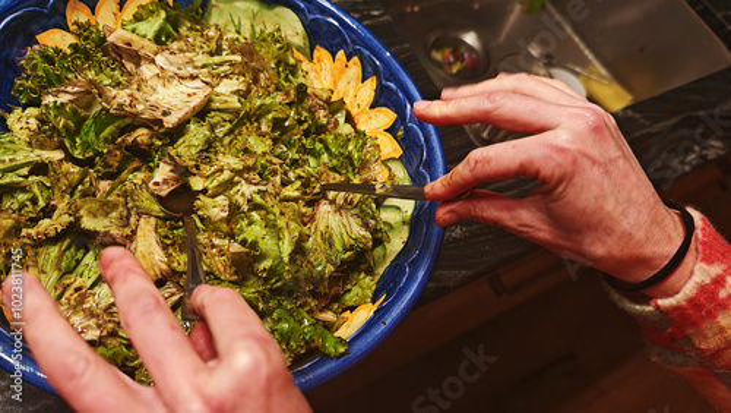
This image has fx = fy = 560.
From the lens, the bracelet at column 670, row 262 is about 39.1 centimetres away.
